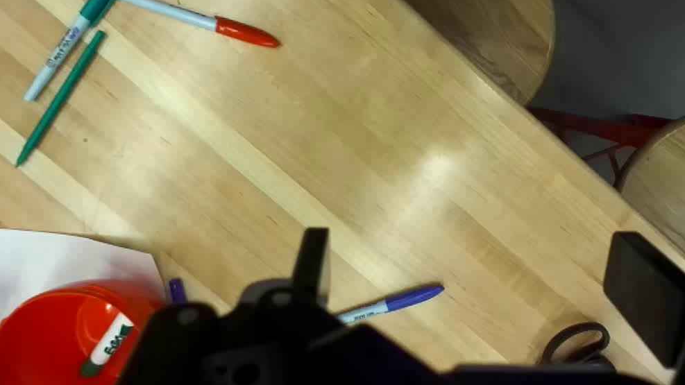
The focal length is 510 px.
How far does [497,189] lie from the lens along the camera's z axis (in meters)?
0.432

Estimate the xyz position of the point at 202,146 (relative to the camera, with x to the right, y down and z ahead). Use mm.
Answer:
(-122, -41, 456)

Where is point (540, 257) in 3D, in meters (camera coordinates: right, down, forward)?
(0.174, 0.057, 0.436)

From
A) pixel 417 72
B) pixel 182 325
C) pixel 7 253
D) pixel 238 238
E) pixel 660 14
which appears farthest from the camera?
pixel 660 14

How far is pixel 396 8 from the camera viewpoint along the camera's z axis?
417mm

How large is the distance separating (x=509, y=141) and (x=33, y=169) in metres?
0.422

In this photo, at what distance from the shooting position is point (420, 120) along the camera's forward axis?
0.430m

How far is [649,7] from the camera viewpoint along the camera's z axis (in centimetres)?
117.1

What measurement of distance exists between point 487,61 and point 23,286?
67.3cm

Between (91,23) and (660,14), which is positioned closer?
(91,23)

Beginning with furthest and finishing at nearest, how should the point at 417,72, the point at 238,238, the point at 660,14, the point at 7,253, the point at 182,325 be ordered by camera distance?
the point at 660,14 > the point at 7,253 > the point at 238,238 > the point at 417,72 > the point at 182,325

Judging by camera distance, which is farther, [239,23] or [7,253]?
[7,253]

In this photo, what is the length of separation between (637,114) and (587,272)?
978mm

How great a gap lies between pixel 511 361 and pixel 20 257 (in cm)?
46.3

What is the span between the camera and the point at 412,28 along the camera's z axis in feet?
1.373

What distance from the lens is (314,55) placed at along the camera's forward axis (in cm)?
43.1

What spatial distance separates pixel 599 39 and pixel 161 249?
115.3 centimetres

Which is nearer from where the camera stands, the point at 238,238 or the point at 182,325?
the point at 182,325

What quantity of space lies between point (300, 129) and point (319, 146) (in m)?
0.021

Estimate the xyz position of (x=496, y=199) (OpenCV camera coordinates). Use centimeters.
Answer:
(13.4, 0.6, 43.3)

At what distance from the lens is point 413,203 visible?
44.2cm

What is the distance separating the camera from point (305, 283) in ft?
0.408

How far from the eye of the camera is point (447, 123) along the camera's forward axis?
0.428 metres
